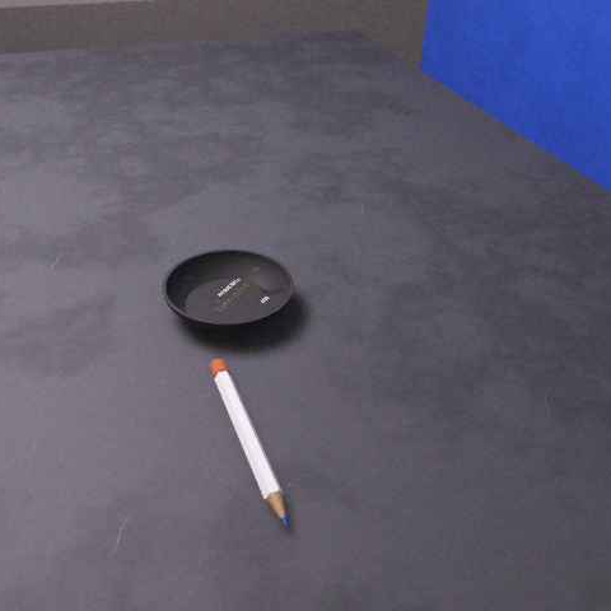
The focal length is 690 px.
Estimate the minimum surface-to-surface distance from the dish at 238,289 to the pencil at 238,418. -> about 21 mm
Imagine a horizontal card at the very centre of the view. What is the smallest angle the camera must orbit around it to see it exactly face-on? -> about 53°
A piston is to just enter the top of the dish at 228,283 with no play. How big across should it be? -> about 78 mm
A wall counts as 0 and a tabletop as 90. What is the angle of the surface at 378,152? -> about 90°
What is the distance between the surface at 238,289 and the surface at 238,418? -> about 123 mm
